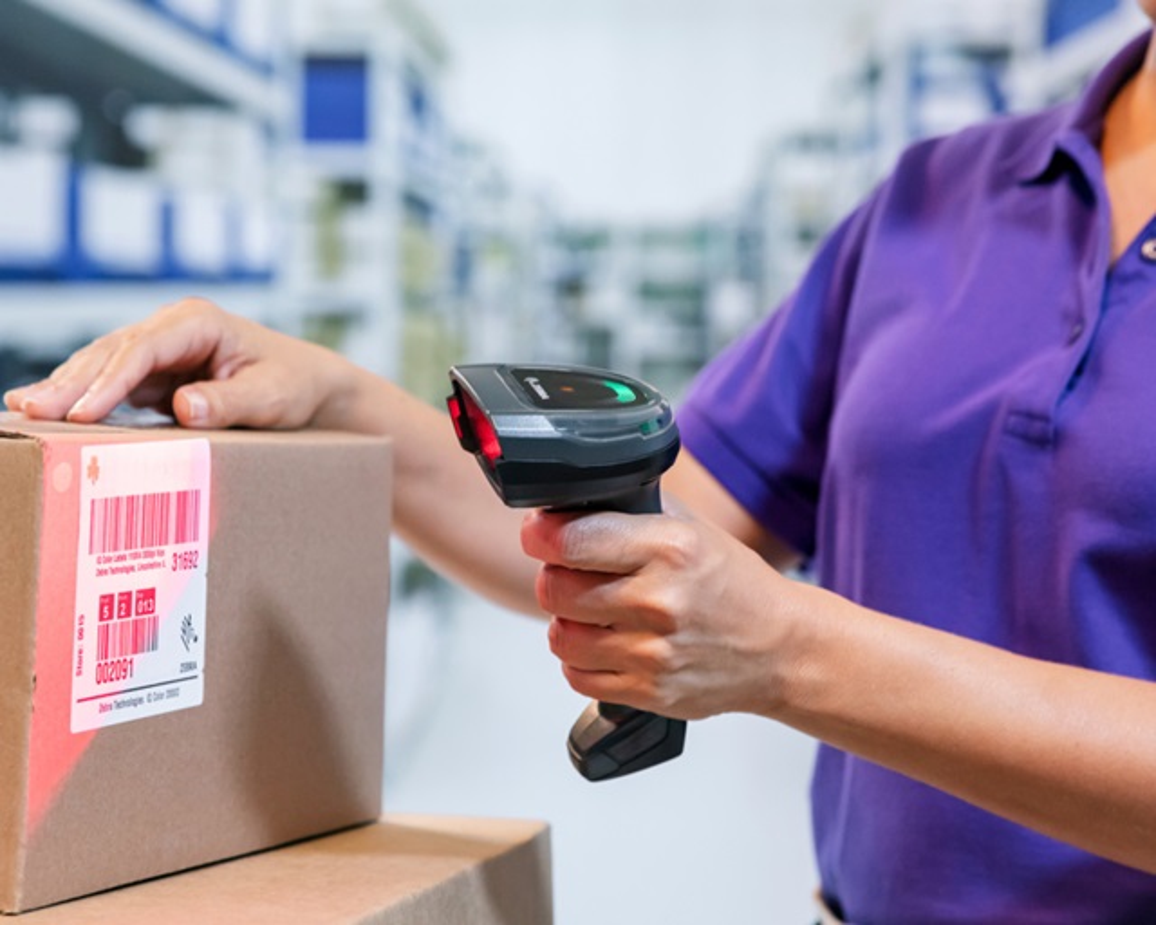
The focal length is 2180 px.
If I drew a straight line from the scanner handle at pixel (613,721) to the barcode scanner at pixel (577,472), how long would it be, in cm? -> About 16.7 centimetres.
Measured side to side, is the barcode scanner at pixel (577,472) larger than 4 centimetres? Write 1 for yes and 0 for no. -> 1
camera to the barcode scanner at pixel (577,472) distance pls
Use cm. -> About 89.0 centimetres from the camera.
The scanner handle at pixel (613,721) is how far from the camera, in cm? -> It's about 101.0 centimetres away.
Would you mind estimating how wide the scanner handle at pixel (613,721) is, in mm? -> Probably around 44 millimetres.
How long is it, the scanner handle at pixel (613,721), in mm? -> Somewhere around 132 millimetres.
